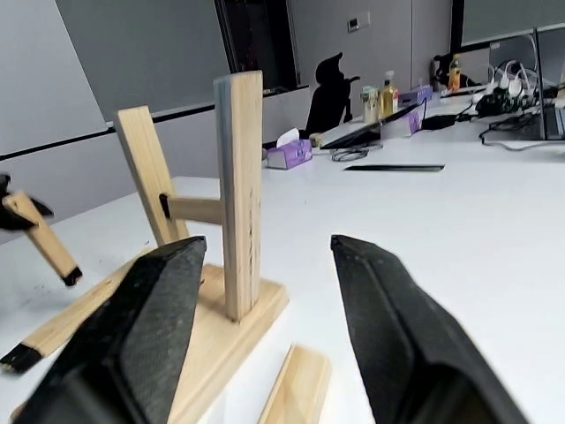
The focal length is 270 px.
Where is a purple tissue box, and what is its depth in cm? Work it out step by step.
Pixel: (287, 156)
Opposite edges: (267, 163), (311, 148)
Size in the image = sqrt((311 - 267)^2 + (163 - 148)^2) = 46 px
Physical size: about 14.2 cm
Distance = focal length * physical size / size in the image = 270 * 14.2 / 46 = 83.3 cm
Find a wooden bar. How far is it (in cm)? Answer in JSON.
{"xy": [238, 92], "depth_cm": 17.9}
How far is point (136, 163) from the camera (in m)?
0.277
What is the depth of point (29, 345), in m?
0.302
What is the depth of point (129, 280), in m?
0.068
